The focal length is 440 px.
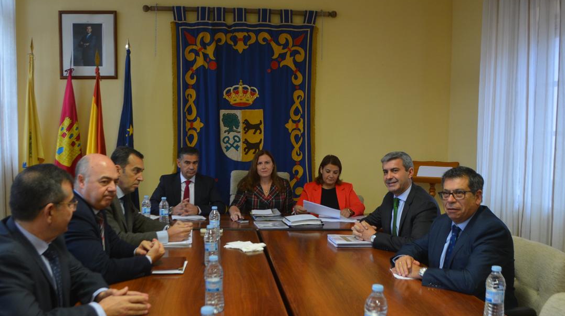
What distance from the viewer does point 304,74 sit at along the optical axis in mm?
5209

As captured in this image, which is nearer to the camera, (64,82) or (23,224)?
(23,224)

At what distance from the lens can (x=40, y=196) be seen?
155 centimetres

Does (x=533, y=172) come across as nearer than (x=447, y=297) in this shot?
No

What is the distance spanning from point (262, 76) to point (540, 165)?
9.62ft

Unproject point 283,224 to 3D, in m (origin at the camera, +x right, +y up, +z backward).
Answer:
(0.00, -0.52, -3.46)

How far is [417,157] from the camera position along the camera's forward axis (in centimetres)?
546

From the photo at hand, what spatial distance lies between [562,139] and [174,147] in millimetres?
3693

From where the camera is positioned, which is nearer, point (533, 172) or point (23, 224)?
point (23, 224)

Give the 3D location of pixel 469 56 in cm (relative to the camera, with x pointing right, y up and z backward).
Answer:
(209, 114, -503)

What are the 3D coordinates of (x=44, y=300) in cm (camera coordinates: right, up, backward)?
(-88, -52, -161)

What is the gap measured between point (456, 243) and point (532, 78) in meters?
2.23

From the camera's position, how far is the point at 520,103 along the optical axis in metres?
3.92

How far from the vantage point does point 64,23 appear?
4.75m

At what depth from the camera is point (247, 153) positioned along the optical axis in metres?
5.14

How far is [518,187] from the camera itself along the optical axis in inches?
155

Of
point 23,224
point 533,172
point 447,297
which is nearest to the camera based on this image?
point 23,224

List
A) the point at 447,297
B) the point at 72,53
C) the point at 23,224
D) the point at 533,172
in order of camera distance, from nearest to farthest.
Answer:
the point at 23,224, the point at 447,297, the point at 533,172, the point at 72,53

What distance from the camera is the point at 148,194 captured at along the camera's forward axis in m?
5.08

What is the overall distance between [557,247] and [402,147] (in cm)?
227

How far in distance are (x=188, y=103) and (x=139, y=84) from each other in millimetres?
592

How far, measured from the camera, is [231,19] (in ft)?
16.6

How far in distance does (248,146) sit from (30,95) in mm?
2337
